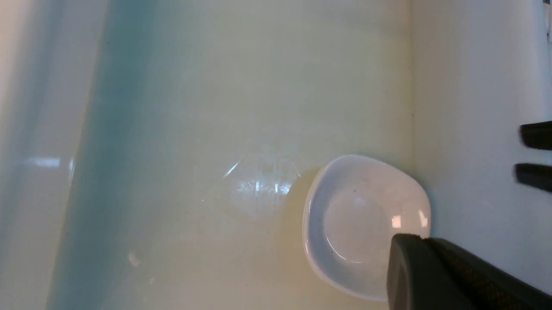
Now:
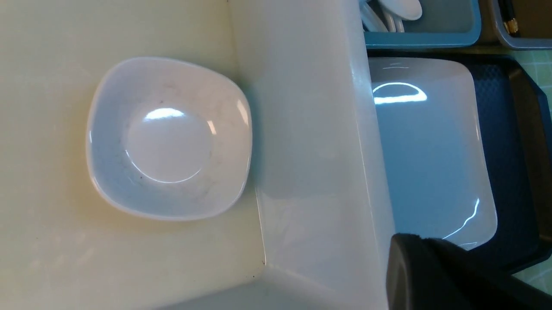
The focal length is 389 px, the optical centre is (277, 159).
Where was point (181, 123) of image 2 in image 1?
[366, 210]
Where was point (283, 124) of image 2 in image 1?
[468, 231]
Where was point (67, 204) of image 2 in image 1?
[273, 261]
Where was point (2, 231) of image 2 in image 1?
[226, 272]
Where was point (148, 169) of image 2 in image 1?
[337, 246]
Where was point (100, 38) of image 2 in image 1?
[319, 134]
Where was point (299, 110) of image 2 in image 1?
[492, 223]
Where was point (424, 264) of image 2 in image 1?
on the gripper
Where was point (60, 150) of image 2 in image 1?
[276, 216]
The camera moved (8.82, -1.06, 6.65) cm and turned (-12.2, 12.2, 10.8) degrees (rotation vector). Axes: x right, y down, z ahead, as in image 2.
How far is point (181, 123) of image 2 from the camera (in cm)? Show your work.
Same point in image 1: (366, 210)
Lens distortion: small
Corrected for the turn = (366, 210) rotated by (12.2, -12.2, -10.8) degrees = (282, 117)
Parallax in x = 282 − 181 = 101 px
Pixels from centre = 282 − 277 = 5 px
Depth = (focal length × move right − pixels from centre × move ahead) ÷ parallax = (389 × 8.82 − 5 × 6.65) ÷ 101 = (3430.98 − 33.25) ÷ 101 = 3397.73 ÷ 101 = 33.6 cm
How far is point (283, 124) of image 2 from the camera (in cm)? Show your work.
Same point in image 1: (468, 231)
Lens distortion: small
Corrected for the turn = (468, 231) rotated by (12.2, -12.2, -10.8) degrees = (374, 119)
Parallax in x = 374 − 283 = 91 px
Pixels from centre = 374 − 277 = 97 px
Depth = (focal length × move right − pixels from centre × move ahead) ÷ parallax = (389 × 8.82 − 97 × 6.65) ÷ 91 = (3430.98 − 645.05) ÷ 91 = 2785.93 ÷ 91 = 30.6 cm
